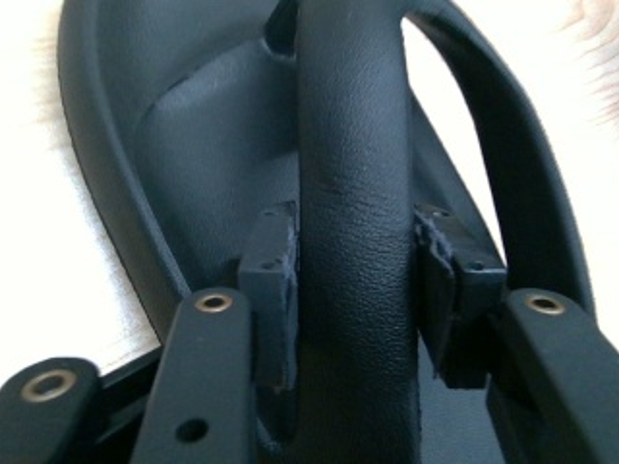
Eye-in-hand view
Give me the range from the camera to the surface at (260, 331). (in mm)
Roughly 73 millimetres.

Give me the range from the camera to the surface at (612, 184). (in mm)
Roughly 236 millimetres.

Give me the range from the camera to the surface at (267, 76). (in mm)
Roughly 139 millimetres.

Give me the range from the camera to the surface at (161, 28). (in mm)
Roughly 124 millimetres.

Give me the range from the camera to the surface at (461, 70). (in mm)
Roughly 110 millimetres.

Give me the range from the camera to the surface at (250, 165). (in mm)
Roughly 117 millimetres.

